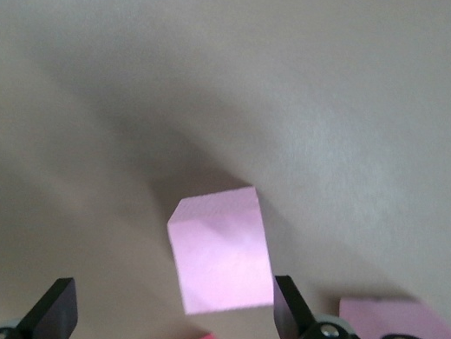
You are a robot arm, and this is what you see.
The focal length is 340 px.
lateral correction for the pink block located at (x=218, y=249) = right
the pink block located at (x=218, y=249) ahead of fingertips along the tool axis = 47 millimeters
